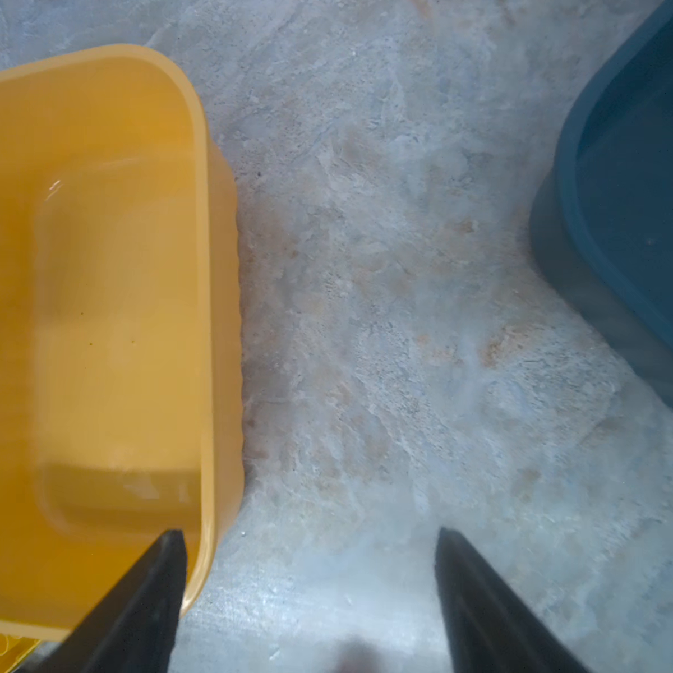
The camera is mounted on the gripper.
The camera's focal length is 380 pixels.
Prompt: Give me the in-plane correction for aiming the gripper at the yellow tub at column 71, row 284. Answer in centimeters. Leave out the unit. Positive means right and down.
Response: (-15.0, -0.7)

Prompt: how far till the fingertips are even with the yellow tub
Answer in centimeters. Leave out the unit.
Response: 17.0

